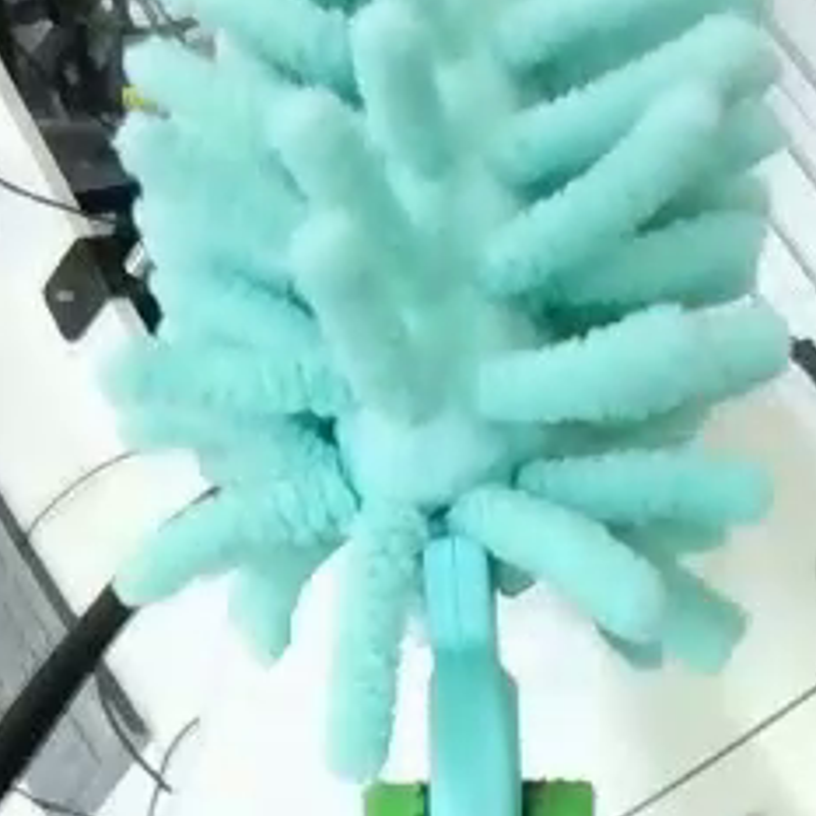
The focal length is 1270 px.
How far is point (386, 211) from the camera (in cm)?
11.1
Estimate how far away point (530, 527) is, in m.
0.114
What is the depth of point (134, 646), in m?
0.771
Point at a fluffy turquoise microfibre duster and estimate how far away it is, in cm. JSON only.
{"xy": [450, 218], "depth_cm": 11.3}
